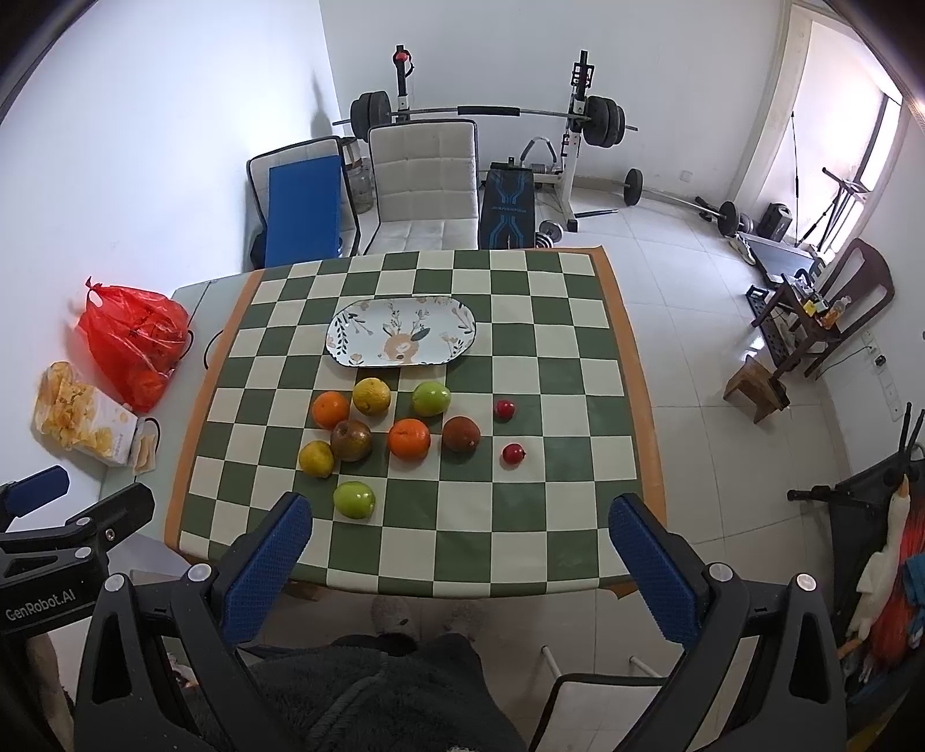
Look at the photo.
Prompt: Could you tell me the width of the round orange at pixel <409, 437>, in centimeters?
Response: Probably around 6.2 cm.

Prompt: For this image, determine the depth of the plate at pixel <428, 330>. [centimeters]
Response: It's about 63.2 cm away.

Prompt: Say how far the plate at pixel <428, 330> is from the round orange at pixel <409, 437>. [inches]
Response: ~8.7 in

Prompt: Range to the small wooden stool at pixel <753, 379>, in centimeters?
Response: About 115.7 cm.

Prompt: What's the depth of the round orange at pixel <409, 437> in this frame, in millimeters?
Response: Depth: 498 mm.

